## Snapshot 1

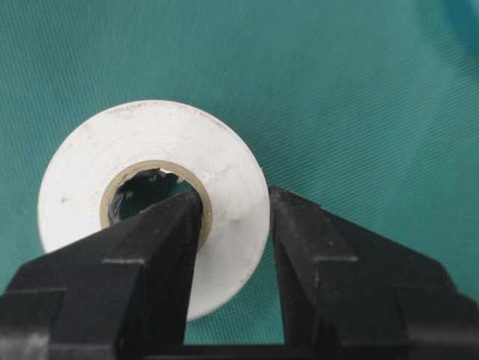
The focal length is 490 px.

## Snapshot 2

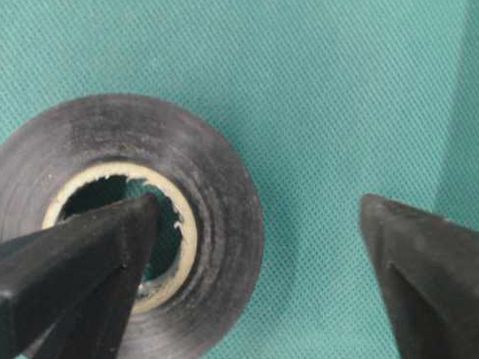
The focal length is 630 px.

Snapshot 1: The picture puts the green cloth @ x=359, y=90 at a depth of 19.8 cm.
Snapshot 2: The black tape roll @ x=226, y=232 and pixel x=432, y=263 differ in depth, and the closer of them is pixel x=432, y=263.
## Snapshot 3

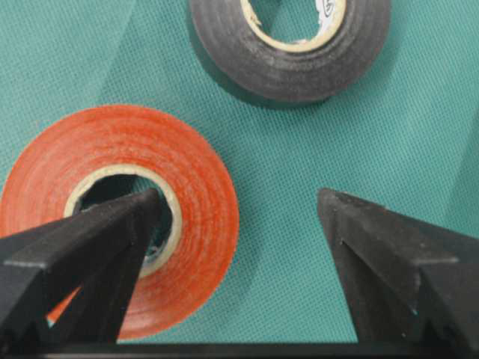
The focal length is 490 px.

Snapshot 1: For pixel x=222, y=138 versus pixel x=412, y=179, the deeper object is pixel x=412, y=179.
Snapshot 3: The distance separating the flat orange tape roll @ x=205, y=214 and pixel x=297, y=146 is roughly 4.7 cm.
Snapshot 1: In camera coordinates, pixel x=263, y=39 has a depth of 19.1 cm.
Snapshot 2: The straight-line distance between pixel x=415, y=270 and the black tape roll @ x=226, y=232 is 5.8 cm.
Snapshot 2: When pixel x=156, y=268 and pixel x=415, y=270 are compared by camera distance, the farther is pixel x=156, y=268.
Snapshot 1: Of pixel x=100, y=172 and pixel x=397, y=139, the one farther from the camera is pixel x=397, y=139.
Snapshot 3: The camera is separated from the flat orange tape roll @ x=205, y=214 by 15.8 cm.
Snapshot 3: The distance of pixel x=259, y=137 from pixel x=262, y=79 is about 2.5 cm.
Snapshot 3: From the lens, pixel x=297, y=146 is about 18.3 cm away.
